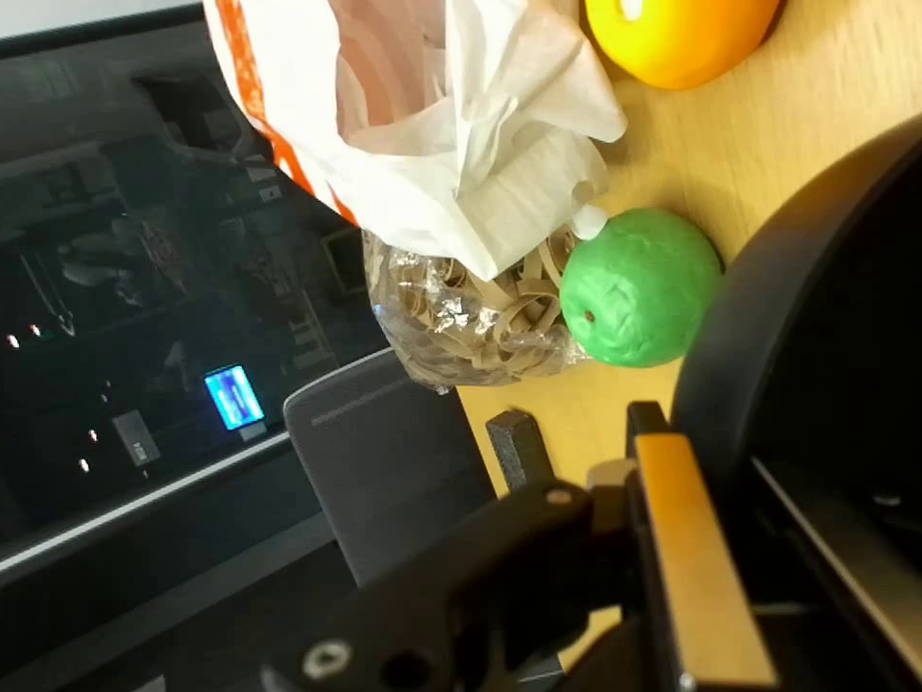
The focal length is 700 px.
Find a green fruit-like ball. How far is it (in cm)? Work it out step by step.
Location: (642, 277)
Edge pixels: (602, 361), (671, 213)
Size in the image = sqrt((671 - 602)^2 + (361 - 213)^2) = 163 px
Actual size ≈ 8.3 cm
Distance from the camera = focal length * actual size / size in the image = 700 * 8.3 / 163 = 35.6 cm
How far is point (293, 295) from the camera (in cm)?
328.3
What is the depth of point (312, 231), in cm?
327.9
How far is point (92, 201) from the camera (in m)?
2.837
